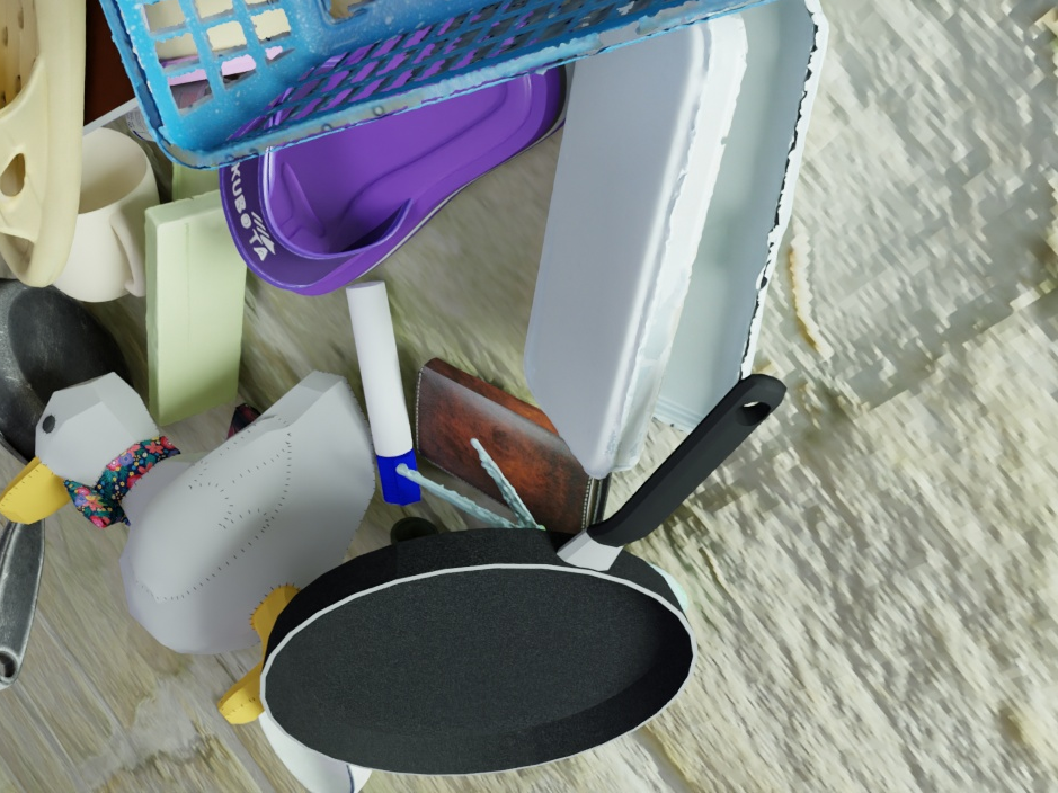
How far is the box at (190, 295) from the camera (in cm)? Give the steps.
Edge pixels: (183, 165), (183, 420)
Real size across the line of sight: about 17.5 cm
Size in the image = 420 - 165 = 255 px
Focal length: about 1030 px
Depth = focal length * real size / size in the image = 1030 * 17.5 / 255 = 70.7 cm
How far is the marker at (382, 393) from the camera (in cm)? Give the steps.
Edge pixels: (364, 283), (404, 505)
Real size across the line of sight: about 13.5 cm
Size in the image = sqrt((404 - 364)^2 + (505 - 283)^2) = 226 px
Depth = focal length * real size / size in the image = 1030 * 13.5 / 226 = 61.5 cm
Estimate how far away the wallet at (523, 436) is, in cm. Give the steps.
Edge pixels: (415, 396), (605, 501)
Real size across the line of sight: about 12.2 cm
Size in the image = sqrt((605 - 415)^2 + (501 - 396)^2) = 217 px
Depth = focal length * real size / size in the image = 1030 * 12.2 / 217 = 57.9 cm
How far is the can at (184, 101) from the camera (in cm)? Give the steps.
Edge pixels: (138, 136), (204, 80)
Real size across the line of sight: about 5.5 cm
Size in the image = sqrt((204 - 138)^2 + (136 - 80)^2) = 87 px
Depth = focal length * real size / size in the image = 1030 * 5.5 / 87 = 65.1 cm
